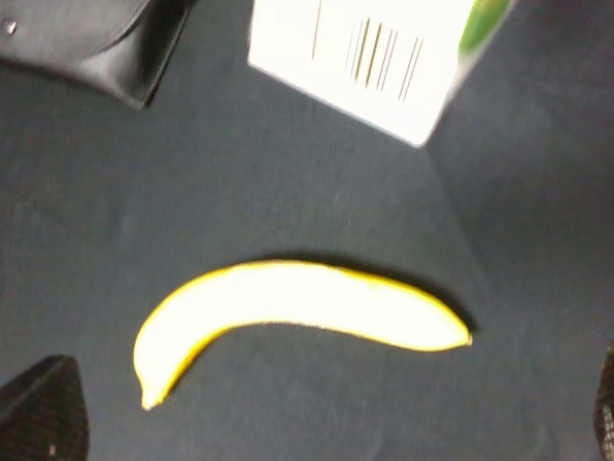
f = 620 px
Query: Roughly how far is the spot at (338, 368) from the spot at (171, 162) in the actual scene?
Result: 15.9 centimetres
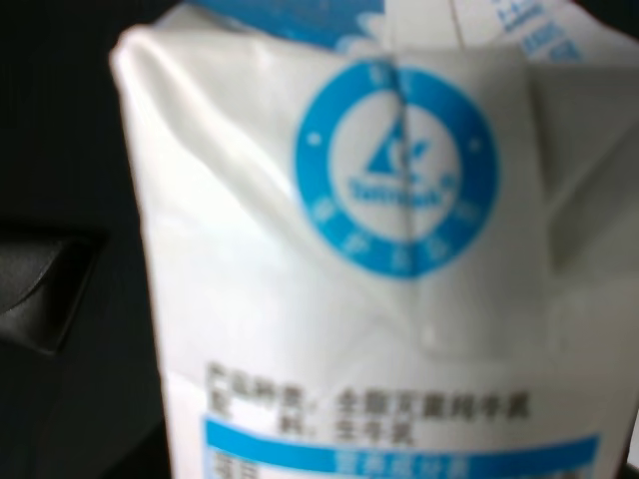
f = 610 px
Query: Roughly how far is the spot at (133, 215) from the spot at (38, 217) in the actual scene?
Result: 6.1 centimetres
